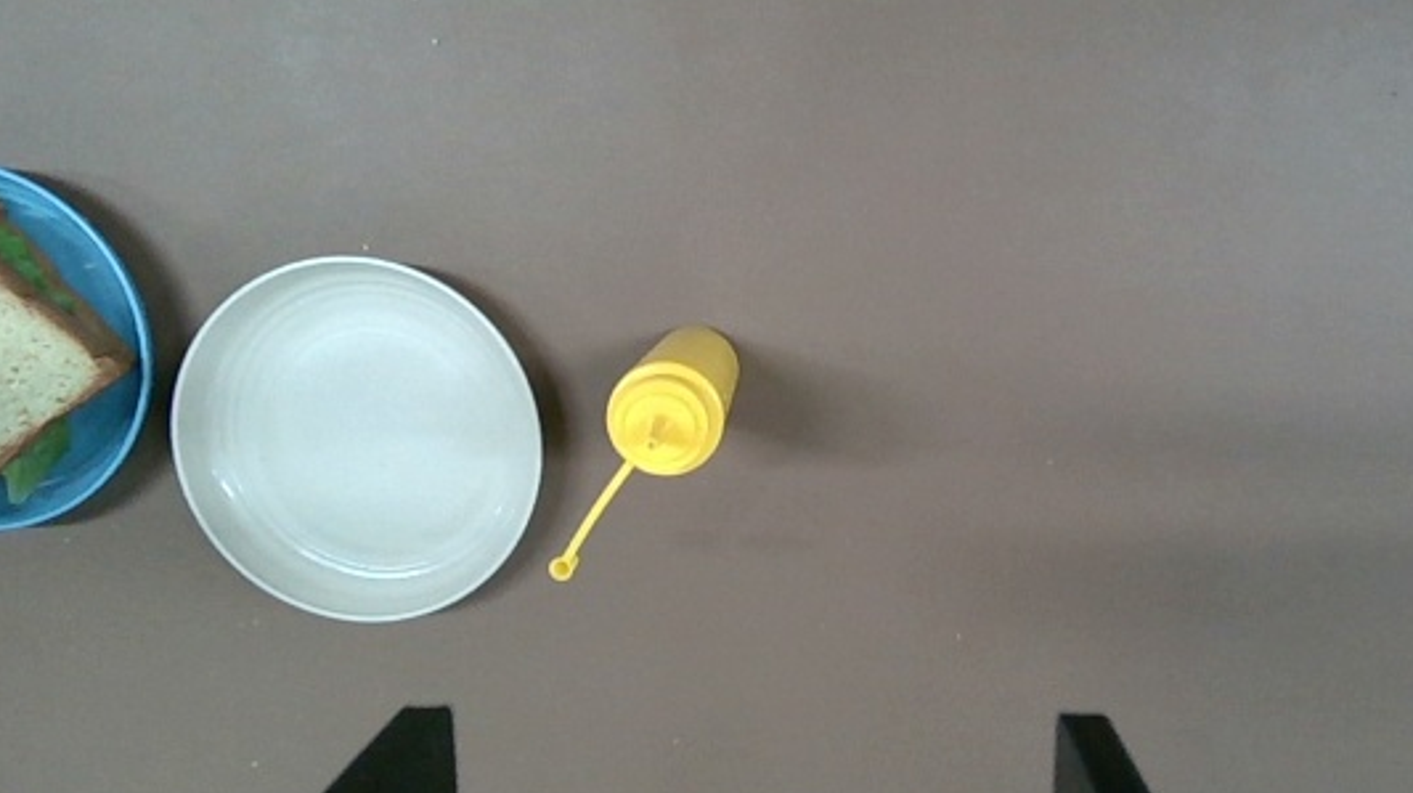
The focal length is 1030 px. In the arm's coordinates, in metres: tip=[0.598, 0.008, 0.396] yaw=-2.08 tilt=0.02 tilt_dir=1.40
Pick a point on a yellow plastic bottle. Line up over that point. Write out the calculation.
Yellow plastic bottle: at (669, 409)
Where the gripper would land: (818, 383)
Gap right in the picture ≈ -0.056 m
Gap up in the picture ≈ 0.011 m (as if seen from straight overhead; perspective puts the point's pixel below the landing spot)
Picture right, in the arm's axes = (cos(yaw), sin(yaw)) = (cos(-2.08), sin(-2.08)) = (-0.487, -0.873)
Picture up, in the arm's axes = (-sin(yaw), cos(yaw)) = (0.873, -0.487)
Move = gap right * picture right + gap up * picture up = -0.056 * (-0.487, -0.873) + 0.011 * (0.873, -0.487) = (0.037, 0.044) m
New position = tip + move = (0.598, 0.008) + (0.037, 0.044) = (0.635, 0.052) m
Distance to move = sqrt(0.037^2 + 0.044^2) = 0.057 m
Lined up before the move (within 0.02 m)? 0.057 >= 0.02, so no
